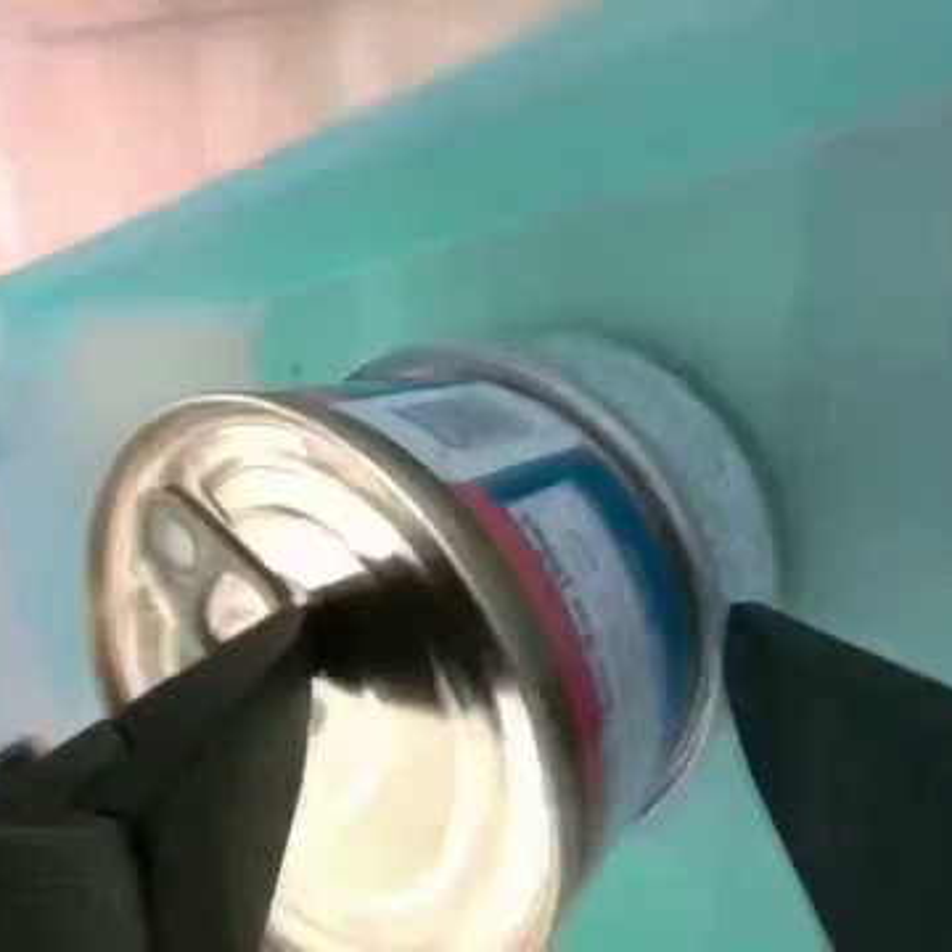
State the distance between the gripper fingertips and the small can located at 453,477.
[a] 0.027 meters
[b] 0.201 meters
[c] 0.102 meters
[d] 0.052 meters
[a]

